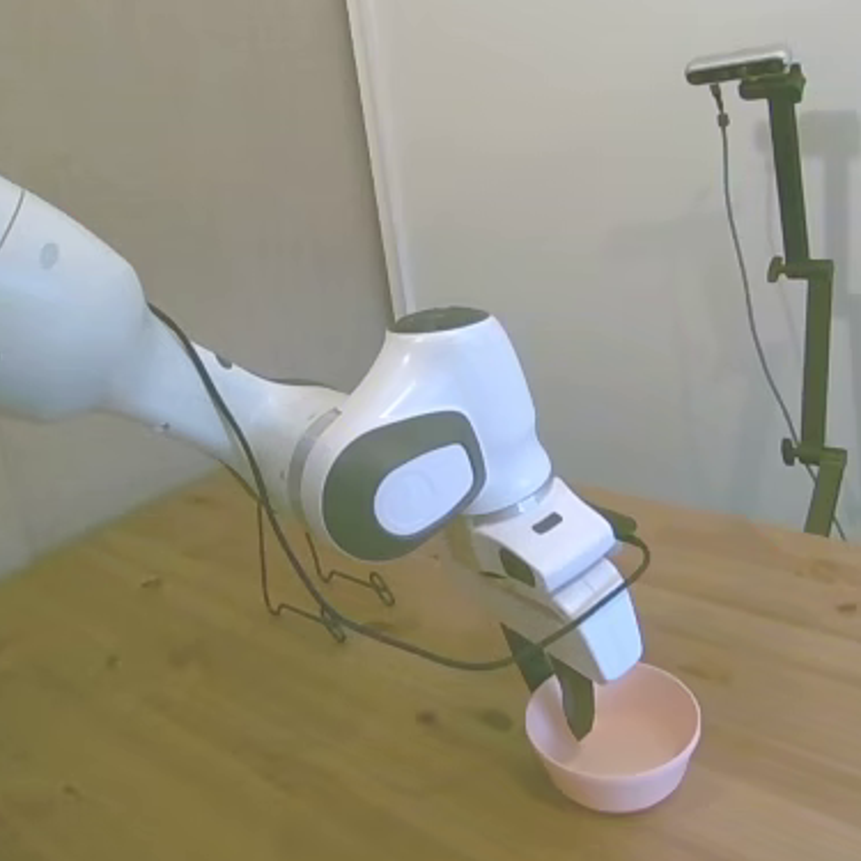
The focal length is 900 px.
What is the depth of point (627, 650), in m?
0.582
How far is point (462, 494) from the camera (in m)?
0.551
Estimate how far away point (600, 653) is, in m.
0.571
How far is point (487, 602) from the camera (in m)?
0.690
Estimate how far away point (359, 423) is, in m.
0.539
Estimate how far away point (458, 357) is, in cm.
56.3
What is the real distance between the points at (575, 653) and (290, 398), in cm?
25.7
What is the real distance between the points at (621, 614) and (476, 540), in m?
0.104
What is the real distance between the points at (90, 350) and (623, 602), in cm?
36.1
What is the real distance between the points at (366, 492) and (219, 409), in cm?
13.2
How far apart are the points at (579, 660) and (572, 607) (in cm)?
5.6
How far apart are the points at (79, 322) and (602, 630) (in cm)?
36.5
